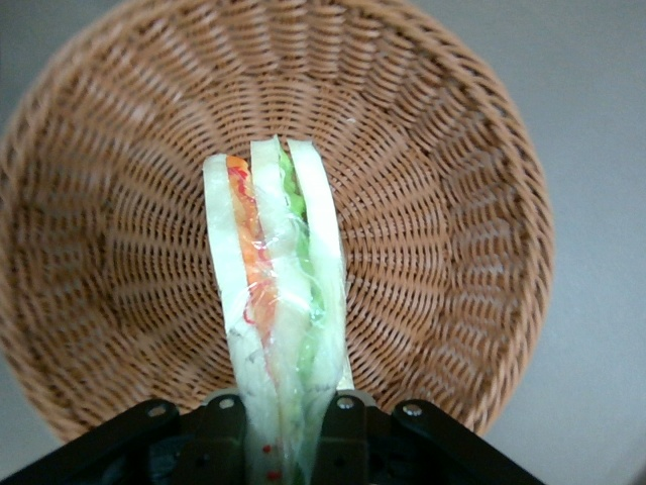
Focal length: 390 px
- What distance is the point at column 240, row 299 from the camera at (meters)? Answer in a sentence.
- From where the picture was taken, the point at column 240, row 299 is about 0.126 m away.
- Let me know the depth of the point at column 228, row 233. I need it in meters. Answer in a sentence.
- The estimated depth of the point at column 228, row 233 from the camera is 0.136 m.
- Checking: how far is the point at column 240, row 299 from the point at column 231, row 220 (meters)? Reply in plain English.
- Straight-line distance, the point at column 240, row 299 to the point at column 231, row 220: 0.030 m.
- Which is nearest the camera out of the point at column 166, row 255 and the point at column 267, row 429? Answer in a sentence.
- Between the point at column 166, row 255 and the point at column 267, row 429, the lens is nearest to the point at column 267, row 429.
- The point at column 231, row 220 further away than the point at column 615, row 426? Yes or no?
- No
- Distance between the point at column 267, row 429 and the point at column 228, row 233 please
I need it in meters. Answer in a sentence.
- The segment joining the point at column 267, row 429 and the point at column 228, row 233 has a length of 0.064 m.
